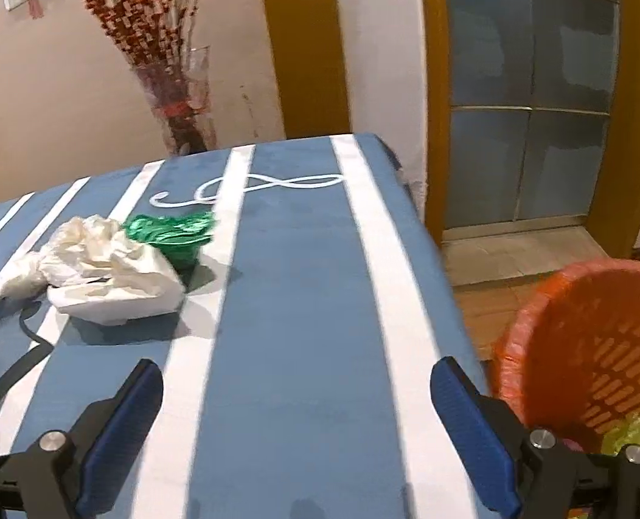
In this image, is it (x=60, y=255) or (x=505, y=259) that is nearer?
(x=60, y=255)

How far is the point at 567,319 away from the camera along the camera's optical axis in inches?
9.96

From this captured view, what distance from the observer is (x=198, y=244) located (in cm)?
27.4

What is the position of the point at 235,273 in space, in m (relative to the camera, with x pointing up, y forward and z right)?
(-0.010, 0.273, -0.063)

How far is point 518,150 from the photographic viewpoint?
4.114 feet

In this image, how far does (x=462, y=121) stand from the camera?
118.3cm

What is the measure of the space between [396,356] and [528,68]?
1.326 metres

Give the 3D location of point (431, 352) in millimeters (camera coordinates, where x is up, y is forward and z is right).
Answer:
(-52, 201, 64)

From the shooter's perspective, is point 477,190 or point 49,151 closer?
point 49,151

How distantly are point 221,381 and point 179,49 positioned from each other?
524mm

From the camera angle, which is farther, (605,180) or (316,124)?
(605,180)

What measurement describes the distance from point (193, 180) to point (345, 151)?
18.4 cm

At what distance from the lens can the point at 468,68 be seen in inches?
41.82

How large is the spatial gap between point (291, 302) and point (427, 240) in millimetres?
118

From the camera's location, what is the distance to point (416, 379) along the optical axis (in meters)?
0.188

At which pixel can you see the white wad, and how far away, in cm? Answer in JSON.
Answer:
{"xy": [112, 271], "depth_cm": 20.9}

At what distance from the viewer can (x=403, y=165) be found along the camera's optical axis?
96.1 centimetres

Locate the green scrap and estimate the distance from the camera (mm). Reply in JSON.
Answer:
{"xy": [173, 234], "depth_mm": 274}

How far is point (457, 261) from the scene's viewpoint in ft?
4.579
